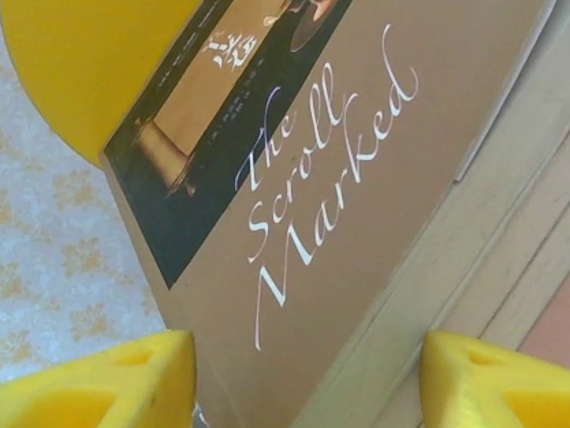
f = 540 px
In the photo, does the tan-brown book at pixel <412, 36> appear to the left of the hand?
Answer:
No
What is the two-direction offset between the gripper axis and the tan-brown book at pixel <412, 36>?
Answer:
Right: 2.1cm, up: 4.6cm
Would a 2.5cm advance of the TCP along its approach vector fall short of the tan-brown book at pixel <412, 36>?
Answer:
Yes
